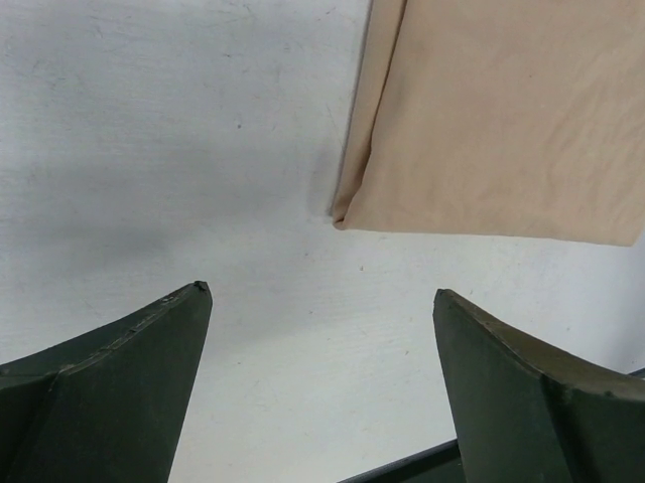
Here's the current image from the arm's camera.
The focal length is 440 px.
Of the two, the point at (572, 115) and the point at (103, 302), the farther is the point at (572, 115).
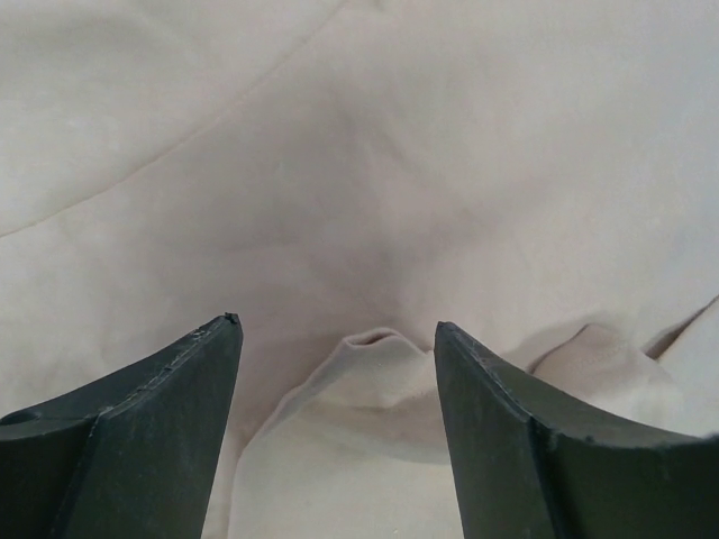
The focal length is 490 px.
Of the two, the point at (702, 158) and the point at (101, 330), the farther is the point at (702, 158).
